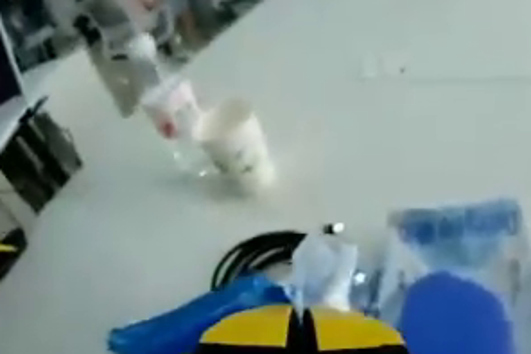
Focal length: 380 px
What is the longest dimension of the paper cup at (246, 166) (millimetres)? about 99 millimetres
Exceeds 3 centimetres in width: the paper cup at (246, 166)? yes
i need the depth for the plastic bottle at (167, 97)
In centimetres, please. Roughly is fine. about 38 centimetres
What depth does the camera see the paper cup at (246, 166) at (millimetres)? about 364 millimetres
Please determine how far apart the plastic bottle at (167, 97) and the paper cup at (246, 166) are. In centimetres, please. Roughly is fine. about 11 centimetres
